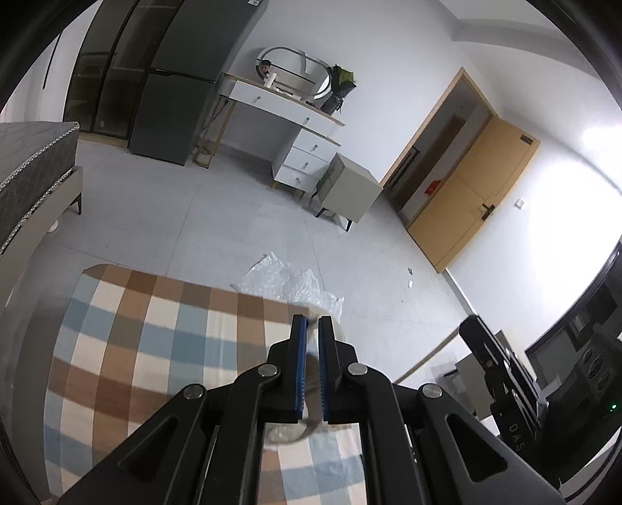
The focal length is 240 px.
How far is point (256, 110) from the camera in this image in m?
1.707

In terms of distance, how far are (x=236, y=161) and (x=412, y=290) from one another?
1.846 m

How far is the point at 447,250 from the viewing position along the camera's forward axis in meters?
2.412

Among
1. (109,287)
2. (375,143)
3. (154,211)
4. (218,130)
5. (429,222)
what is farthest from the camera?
(429,222)

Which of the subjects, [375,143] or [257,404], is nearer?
[257,404]

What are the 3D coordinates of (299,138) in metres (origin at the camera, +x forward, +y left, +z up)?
(1.531, 0.076, 0.896)

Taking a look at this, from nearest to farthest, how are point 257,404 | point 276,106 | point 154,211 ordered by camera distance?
point 257,404, point 154,211, point 276,106

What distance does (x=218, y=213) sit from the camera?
50.04 inches

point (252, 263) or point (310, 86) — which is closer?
point (252, 263)

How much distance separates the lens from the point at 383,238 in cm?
228.3

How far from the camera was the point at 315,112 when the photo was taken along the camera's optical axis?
1.401 m

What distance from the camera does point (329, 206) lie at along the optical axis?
177.3 centimetres

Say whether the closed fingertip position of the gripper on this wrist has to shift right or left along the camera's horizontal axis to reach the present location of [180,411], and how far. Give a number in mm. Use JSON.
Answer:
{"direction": "left", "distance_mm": 38}

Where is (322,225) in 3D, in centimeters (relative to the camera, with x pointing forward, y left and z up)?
(181.3, -9.6, 30.4)

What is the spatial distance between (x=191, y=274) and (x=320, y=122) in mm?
1308

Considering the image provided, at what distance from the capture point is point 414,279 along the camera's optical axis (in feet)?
6.480

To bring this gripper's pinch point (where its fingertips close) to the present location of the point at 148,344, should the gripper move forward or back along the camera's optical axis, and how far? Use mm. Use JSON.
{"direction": "forward", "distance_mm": 200}

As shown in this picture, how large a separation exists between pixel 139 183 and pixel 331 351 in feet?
4.903

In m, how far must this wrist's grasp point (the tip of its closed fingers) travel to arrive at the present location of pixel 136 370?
0.353

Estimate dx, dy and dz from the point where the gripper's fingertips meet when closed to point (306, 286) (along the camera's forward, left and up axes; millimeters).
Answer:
(986, 17, -66)

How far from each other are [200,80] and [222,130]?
549 mm

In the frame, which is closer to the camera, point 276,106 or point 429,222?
point 276,106

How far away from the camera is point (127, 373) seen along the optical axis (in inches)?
10.78

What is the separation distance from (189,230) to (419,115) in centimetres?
228.0

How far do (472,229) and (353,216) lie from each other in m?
1.443

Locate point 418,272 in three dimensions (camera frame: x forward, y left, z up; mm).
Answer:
(2156, -1047, -77)

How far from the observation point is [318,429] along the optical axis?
376mm
